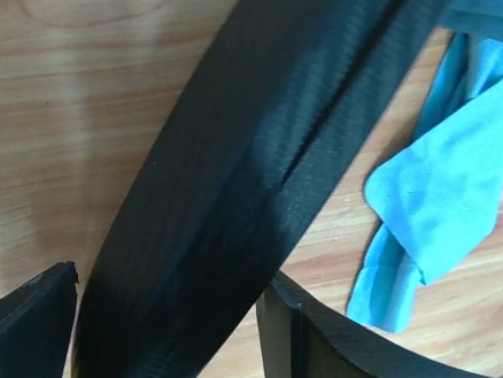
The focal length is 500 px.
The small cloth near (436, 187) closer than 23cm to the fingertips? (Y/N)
Y
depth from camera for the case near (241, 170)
approximately 9.5cm
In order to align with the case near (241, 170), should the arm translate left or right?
right
